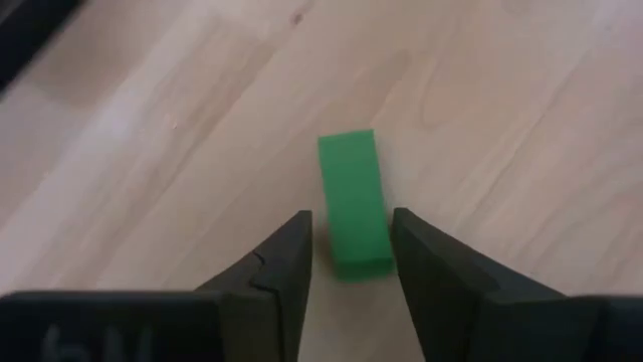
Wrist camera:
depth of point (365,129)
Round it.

Estimated at 11 cm.

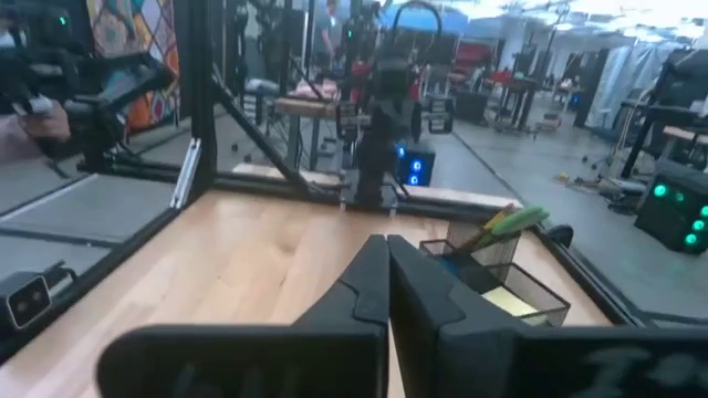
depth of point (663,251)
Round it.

Estimated at 276 cm.

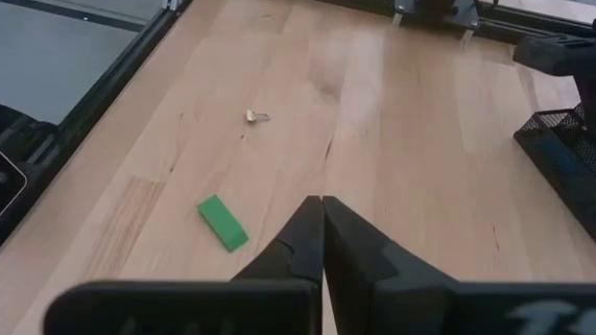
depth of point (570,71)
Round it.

Estimated at 25 cm.

